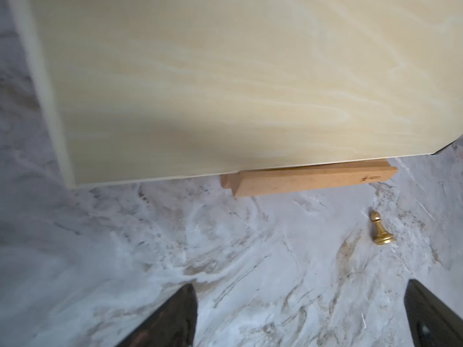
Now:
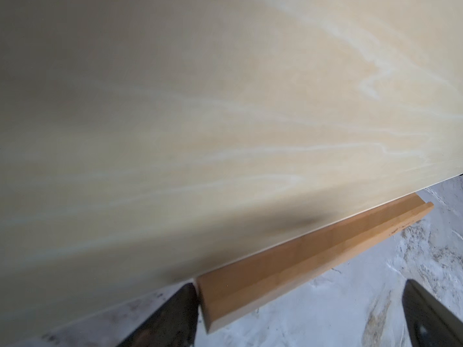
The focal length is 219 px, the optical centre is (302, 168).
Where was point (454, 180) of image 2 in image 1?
[426, 160]
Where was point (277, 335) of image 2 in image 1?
[279, 235]
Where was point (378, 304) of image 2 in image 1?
[351, 235]
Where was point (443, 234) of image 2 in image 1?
[409, 201]
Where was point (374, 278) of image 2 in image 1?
[350, 218]
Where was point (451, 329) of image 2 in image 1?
on the gripper
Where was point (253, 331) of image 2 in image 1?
[264, 228]
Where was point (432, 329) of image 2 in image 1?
on the gripper
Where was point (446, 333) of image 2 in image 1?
on the gripper
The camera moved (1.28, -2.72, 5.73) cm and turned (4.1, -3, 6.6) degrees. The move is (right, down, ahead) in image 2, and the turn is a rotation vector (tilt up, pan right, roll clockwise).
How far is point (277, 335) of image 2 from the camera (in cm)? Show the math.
Same point in image 1: (279, 235)
Lens distortion: small, but non-square pixels can throw off triangulation
Estimated depth ≈ 14.2 cm
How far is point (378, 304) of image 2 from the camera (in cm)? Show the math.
Same point in image 1: (351, 235)
Lens distortion: small, but non-square pixels can throw off triangulation
Estimated depth ≈ 19.6 cm
